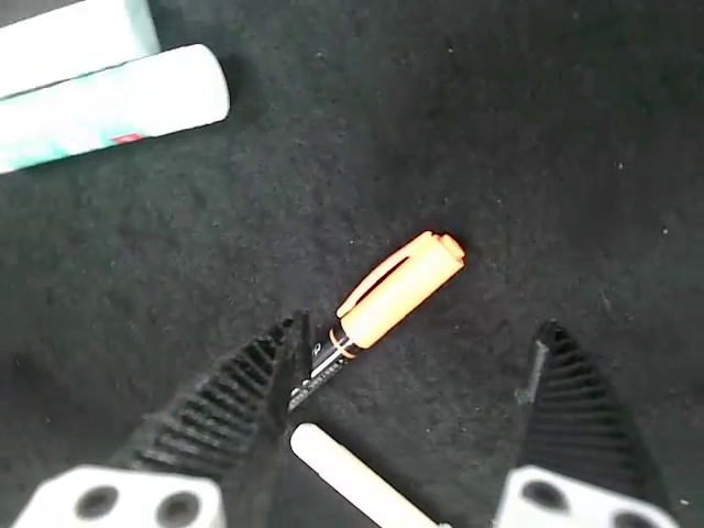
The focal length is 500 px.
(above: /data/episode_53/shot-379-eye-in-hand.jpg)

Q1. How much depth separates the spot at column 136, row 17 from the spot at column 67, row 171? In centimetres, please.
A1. The depth of the spot at column 67, row 171 minus the depth of the spot at column 136, row 17 comes out to 2.5 centimeters.

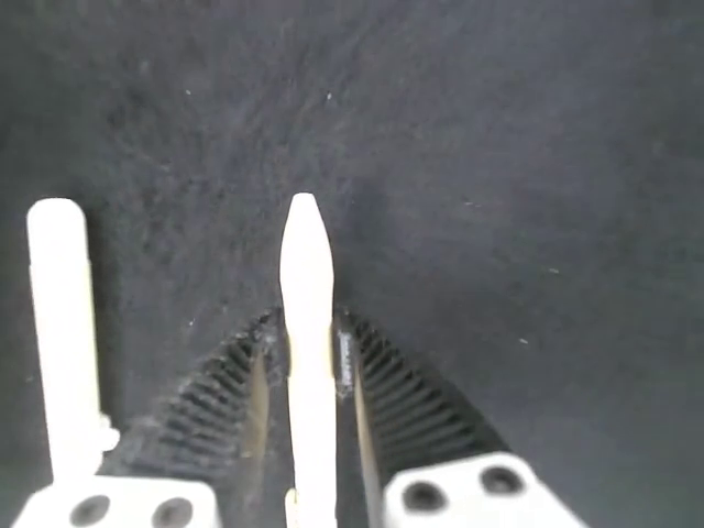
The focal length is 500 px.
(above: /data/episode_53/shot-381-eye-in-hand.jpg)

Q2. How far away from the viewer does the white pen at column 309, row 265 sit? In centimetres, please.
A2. The white pen at column 309, row 265 is at a depth of 12.5 centimeters.

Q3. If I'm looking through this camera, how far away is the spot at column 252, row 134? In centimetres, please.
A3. The spot at column 252, row 134 has a depth from the camera of 12.0 centimeters.

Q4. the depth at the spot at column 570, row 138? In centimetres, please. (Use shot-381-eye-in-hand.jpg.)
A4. The depth of the spot at column 570, row 138 is 12.3 centimeters.

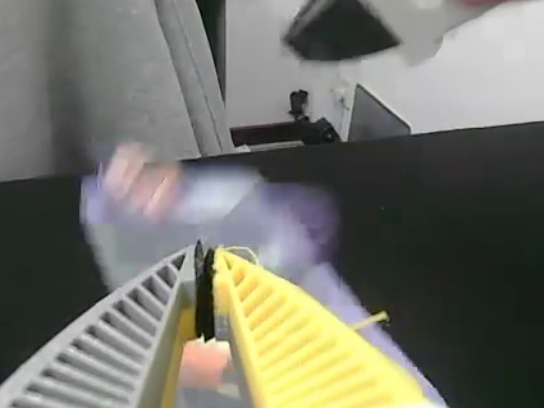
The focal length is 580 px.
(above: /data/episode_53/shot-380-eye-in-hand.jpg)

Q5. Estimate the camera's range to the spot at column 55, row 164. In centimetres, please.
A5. Looking through the camera, the spot at column 55, row 164 is about 55.0 centimeters away.

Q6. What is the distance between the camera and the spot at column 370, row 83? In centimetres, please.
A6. The spot at column 370, row 83 lies at roughly 154.5 centimeters from the camera.

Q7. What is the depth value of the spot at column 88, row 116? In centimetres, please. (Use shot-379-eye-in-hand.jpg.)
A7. The depth of the spot at column 88, row 116 is 14.6 centimeters.

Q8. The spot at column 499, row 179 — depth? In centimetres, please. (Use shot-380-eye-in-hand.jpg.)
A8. The camera is separated from the spot at column 499, row 179 by 52.7 centimeters.

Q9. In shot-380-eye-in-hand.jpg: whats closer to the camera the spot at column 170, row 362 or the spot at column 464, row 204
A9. In the depth comparison of the spot at column 170, row 362 and the spot at column 464, row 204, the closer one is the spot at column 170, row 362.

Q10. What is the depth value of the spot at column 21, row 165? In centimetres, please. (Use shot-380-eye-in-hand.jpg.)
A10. Seen from the camera, the spot at column 21, row 165 lies at a depth of 52.6 centimeters.

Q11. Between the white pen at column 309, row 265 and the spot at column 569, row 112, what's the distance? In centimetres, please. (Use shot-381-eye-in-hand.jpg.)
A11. The distance separating the white pen at column 309, row 265 and the spot at column 569, row 112 is roughly 7.3 centimeters.

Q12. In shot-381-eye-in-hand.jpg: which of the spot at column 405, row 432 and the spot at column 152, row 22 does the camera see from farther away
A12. Between the spot at column 405, row 432 and the spot at column 152, row 22, the object deeper in the scene is the spot at column 152, row 22.

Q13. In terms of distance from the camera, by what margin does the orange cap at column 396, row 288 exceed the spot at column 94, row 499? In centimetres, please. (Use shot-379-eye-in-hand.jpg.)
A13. The orange cap at column 396, row 288 is farther from the camera than the spot at column 94, row 499 by 7.8 centimeters.

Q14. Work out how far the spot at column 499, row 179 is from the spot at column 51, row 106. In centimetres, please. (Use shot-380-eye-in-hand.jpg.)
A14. The direct distance between the spot at column 499, row 179 and the spot at column 51, row 106 works out to 40.9 centimeters.

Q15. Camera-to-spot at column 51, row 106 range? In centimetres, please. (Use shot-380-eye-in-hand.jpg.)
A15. Along the camera's viewing axis, the spot at column 51, row 106 is 52.1 centimeters out.

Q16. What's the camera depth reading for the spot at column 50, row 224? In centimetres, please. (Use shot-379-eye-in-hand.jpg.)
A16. The distance from the camera to the spot at column 50, row 224 is 17.5 centimeters.

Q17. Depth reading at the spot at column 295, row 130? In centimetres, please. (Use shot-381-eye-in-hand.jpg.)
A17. In camera coordinates, the spot at column 295, row 130 has a depth of 12.0 centimeters.

